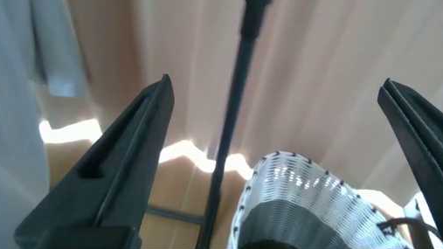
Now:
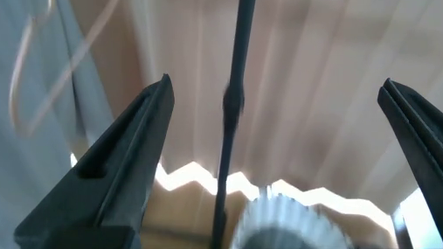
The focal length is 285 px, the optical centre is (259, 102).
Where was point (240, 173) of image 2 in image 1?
[238, 155]
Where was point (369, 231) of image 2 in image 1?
hidden
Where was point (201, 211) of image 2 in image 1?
[191, 189]
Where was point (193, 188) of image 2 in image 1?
[182, 164]
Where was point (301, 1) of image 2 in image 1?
out of view
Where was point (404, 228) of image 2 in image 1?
[418, 219]
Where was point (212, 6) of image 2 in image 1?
out of view
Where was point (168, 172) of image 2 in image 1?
hidden
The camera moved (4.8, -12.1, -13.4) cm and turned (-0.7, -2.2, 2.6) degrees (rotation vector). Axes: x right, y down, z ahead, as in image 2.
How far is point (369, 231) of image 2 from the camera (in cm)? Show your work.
Same point in image 1: hidden, so can't triangulate
Depth ≈ 114.3 cm
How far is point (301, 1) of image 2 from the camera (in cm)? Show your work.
Same point in image 1: out of view, so can't triangulate
Depth ≈ 61.0 cm
